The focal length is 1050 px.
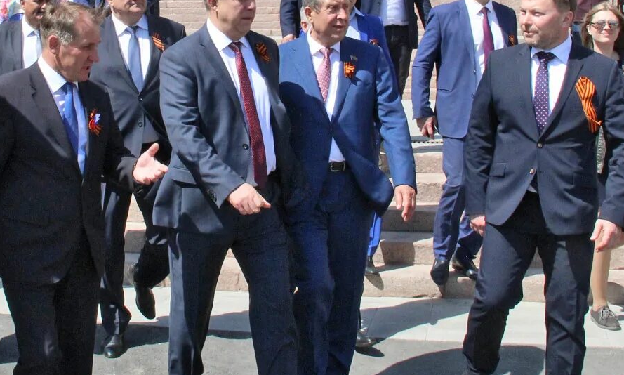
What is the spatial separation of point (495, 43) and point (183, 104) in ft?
9.89

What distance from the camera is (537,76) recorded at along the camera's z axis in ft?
15.3

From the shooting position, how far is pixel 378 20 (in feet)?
20.1

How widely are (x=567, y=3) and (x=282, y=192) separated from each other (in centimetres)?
152

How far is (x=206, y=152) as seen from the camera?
416 centimetres

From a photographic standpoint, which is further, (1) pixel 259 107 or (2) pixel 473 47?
(2) pixel 473 47

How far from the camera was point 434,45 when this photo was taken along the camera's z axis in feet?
22.0

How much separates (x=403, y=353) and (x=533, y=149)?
1.66 metres

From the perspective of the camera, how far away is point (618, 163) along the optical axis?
4.62 m

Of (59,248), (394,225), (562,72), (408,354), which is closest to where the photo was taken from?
(59,248)

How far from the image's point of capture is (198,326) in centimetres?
455

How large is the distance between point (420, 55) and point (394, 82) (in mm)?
1762

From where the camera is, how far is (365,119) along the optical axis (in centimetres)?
492

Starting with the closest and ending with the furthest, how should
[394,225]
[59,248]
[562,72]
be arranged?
[59,248] < [562,72] < [394,225]

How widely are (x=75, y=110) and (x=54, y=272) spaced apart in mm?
647

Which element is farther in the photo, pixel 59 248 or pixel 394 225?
pixel 394 225

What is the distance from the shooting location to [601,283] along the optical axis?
6374mm

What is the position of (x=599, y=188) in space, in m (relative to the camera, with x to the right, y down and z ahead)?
(1.28, 0.00, 4.83)

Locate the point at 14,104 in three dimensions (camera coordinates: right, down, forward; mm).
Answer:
(-1122, -308, 3863)

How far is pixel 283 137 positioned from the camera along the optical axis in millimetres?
4519

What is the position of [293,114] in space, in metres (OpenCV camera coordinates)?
(-0.08, -0.33, 4.79)

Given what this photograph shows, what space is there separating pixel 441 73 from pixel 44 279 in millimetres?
3552
